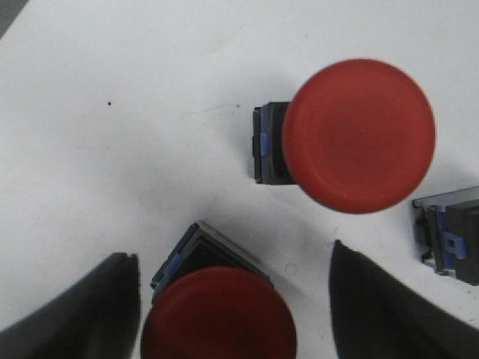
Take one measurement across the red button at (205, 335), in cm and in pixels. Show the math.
True size: about 3.8 cm
Edges: (142, 335), (296, 335)
Size in pixels = 296 - 142 = 154 px
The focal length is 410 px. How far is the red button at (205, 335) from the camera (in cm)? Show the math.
Distance from the camera = focal length * true size / size in pixels = 410 * 3.8 / 154 = 10.1 cm
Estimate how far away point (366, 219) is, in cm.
18.2
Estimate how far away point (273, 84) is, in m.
0.175
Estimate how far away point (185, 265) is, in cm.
13.3
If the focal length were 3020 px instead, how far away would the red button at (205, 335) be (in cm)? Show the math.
Distance from the camera = focal length * true size / size in pixels = 3020 * 3.8 / 154 = 74.5 cm
